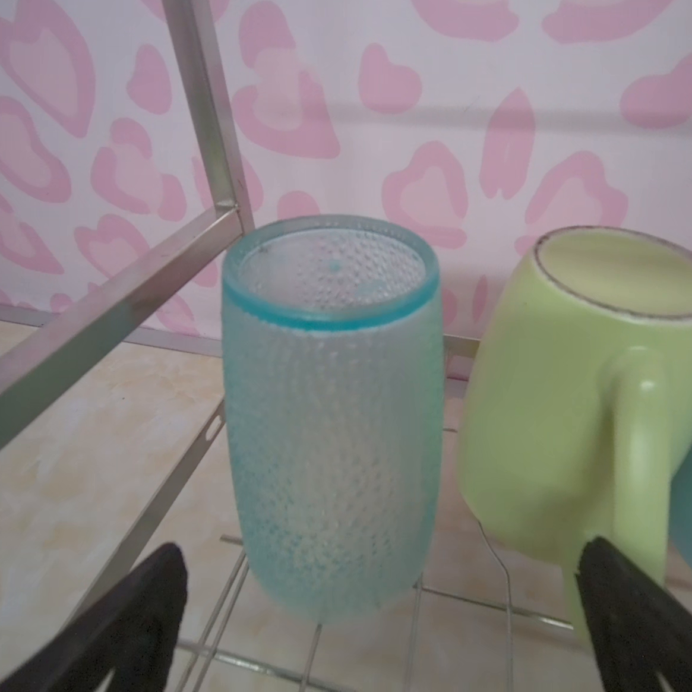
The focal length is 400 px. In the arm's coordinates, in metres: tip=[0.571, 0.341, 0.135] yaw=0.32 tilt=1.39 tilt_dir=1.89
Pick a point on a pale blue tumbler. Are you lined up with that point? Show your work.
Pale blue tumbler: at (329, 423)
Going straight down, the gripper lands: below the image
Error right in the image ≈ -0.011 m
Error up in the image ≈ 0.021 m
Image right, in the arm's axes = (cos(yaw), sin(yaw)) = (cos(0.32), sin(0.32)) = (0.949, 0.315)
Image up, in the arm's axes = (-sin(yaw), cos(yaw)) = (-0.315, 0.949)
Move = error right × image right + error up × image up = -0.011 × (0.949, 0.315) + 0.021 × (-0.315, 0.949) = (-0.017, 0.016) m
Target = tip + move = (0.571, 0.341) + (-0.017, 0.016) = (0.554, 0.357) m
Length of the move = √((-0.017)² + 0.016²) = 0.023 m
Lined up (within 0.02 m)? 0.023 ≥ 0.02, so no
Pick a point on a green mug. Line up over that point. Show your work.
Green mug: at (553, 411)
Going straight down, the gripper lands: below the image
Error right in the image ≈ 0.056 m
Error up in the image ≈ 0.041 m
Image right, in the arm's axes = (cos(yaw), sin(yaw)) = (cos(0.32), sin(0.32)) = (0.949, 0.315)
Image up, in the arm's axes = (-sin(yaw), cos(yaw)) = (-0.315, 0.949)
Move = error right × image right + error up × image up = 0.056 × (0.949, 0.315) + 0.041 × (-0.315, 0.949) = (0.040, 0.057) m
Target = tip + move = (0.571, 0.341) + (0.040, 0.057) = (0.611, 0.398) m
Length of the move = √(0.040² + 0.057²) = 0.070 m
Lined up before moving (within 0.02 m)? 0.070 ≥ 0.02, so no
